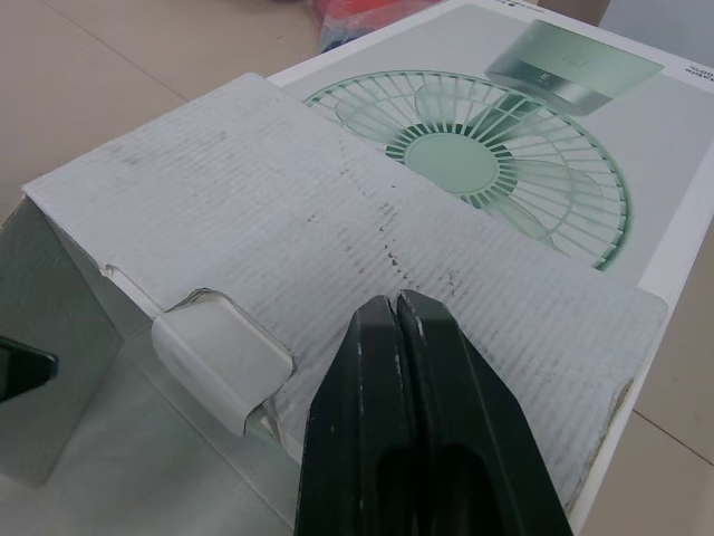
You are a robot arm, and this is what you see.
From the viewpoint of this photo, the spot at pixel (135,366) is 7.0 in away.
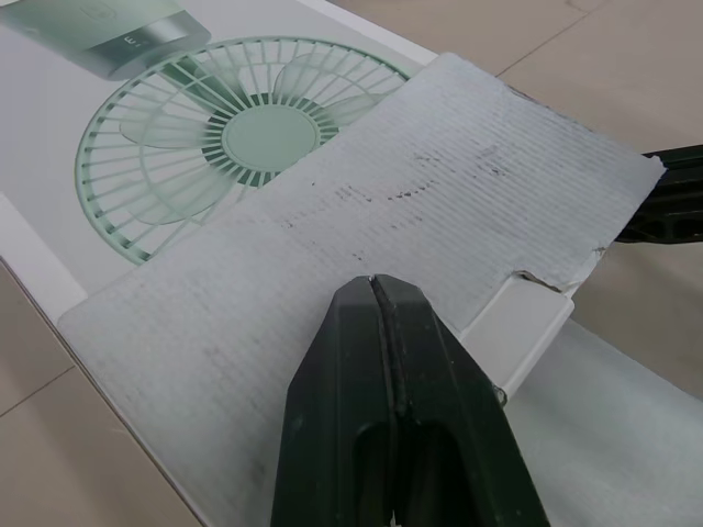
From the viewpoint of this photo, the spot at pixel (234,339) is 3.7 in away.
